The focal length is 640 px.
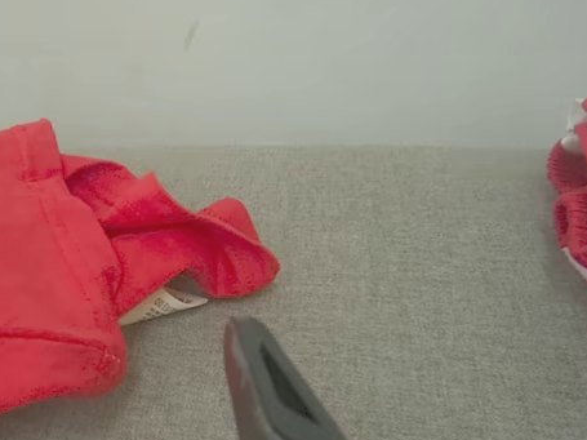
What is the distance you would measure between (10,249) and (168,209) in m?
0.049

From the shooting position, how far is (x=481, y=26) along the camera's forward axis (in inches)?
16.20

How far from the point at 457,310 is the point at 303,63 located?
251 mm

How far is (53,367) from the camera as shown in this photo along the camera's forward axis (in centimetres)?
14.2

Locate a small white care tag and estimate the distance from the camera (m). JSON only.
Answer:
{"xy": [164, 303], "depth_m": 0.195}

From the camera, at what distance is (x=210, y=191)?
0.850ft

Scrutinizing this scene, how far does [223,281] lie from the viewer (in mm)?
201

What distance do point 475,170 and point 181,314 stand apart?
151mm

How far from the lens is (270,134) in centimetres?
45.6

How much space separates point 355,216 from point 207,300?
7.4 centimetres

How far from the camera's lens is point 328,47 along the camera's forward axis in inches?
16.49

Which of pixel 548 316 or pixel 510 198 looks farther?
pixel 510 198

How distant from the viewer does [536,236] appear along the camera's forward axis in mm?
250

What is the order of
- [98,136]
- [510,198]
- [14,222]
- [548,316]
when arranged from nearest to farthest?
[14,222]
[548,316]
[510,198]
[98,136]

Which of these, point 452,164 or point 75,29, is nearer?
point 452,164

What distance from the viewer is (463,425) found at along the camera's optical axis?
0.177 m

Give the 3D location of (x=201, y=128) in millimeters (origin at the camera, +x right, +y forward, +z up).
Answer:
(-64, 452, 65)

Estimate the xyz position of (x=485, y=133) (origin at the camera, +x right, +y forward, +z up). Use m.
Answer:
(0.118, 0.454, 0.054)
